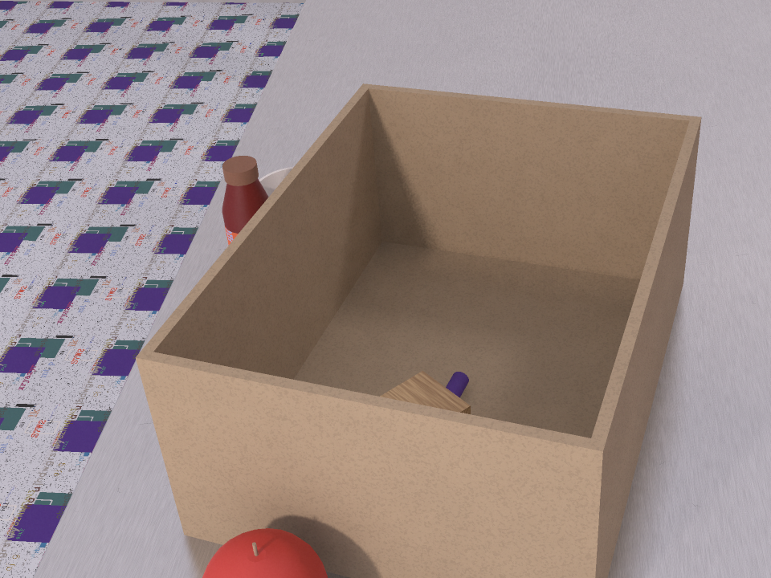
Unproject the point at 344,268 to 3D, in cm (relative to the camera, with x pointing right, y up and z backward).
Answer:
(-3.7, 1.9, -99.9)

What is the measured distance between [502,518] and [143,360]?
24.7cm

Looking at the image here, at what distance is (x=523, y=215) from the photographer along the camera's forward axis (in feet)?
3.302

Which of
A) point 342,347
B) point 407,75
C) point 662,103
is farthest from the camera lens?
point 407,75

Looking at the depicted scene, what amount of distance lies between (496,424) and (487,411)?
253 millimetres

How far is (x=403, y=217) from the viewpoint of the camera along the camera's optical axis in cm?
105.7

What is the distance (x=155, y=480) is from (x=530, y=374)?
31.5 cm

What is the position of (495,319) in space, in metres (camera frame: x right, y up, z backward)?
(0.098, -0.027, -0.972)

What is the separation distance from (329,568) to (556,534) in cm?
18.2

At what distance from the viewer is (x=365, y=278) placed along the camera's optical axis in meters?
1.036

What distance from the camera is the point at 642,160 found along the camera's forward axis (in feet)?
3.051

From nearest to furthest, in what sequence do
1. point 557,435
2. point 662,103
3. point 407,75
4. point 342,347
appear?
point 557,435, point 342,347, point 662,103, point 407,75

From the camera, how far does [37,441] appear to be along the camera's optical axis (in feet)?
5.965

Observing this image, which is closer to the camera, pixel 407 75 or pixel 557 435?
pixel 557 435

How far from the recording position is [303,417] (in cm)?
67.5

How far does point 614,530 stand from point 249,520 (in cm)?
25.1

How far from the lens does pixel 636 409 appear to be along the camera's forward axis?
0.752 metres

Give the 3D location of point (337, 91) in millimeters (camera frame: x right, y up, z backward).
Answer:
(-60, 248, -1368)

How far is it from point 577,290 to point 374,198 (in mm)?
211

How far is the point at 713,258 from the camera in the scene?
3.365ft

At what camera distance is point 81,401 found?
6.206ft

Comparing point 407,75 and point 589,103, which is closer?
point 589,103
